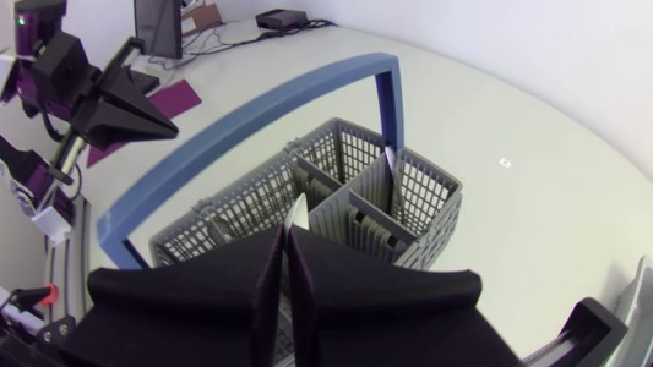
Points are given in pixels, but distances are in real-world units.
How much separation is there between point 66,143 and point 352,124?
0.276m

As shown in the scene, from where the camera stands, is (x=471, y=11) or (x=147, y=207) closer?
(x=147, y=207)

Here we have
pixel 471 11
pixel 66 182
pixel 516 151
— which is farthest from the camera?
pixel 471 11

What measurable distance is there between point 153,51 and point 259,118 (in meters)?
1.125

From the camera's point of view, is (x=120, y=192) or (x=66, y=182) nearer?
(x=66, y=182)

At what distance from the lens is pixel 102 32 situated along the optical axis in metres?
1.640

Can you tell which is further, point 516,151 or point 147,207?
point 516,151

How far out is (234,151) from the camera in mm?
462

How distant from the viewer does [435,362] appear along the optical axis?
0.035m

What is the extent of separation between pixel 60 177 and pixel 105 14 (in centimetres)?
269.8

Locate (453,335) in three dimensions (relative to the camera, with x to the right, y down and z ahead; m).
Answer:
(0.023, 0.027, 0.040)

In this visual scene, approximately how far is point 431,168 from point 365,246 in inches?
3.43

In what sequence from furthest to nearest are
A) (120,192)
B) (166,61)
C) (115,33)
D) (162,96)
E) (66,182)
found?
(115,33) > (166,61) > (162,96) > (120,192) > (66,182)

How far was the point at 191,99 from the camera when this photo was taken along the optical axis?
2.084 feet

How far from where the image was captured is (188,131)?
21.05 inches

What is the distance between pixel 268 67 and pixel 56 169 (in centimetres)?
63.3

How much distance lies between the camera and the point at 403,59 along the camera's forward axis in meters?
0.634

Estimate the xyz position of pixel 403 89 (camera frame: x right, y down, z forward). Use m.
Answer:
(0.162, -0.187, 0.533)

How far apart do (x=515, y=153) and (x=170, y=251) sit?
1.574 feet

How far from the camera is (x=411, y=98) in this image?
50.7cm

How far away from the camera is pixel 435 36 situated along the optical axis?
0.621 m

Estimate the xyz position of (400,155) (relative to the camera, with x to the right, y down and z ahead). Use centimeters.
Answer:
(6.5, -2.3, 24.0)

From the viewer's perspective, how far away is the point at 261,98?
13.3cm
